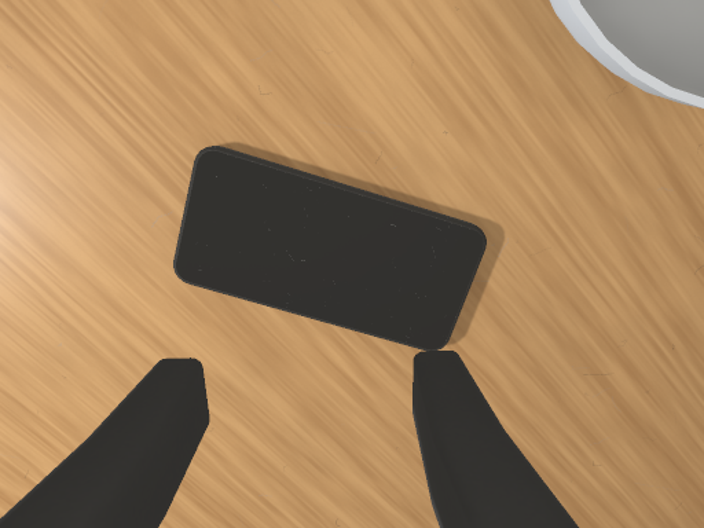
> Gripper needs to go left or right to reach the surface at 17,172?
left
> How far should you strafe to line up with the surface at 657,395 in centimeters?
right by 18.1
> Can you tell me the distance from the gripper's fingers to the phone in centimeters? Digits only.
14.9
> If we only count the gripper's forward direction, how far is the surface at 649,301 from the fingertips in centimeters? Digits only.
15.6
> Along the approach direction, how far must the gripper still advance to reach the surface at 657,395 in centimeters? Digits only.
15.6
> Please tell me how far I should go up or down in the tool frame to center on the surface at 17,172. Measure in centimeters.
up by 2.5
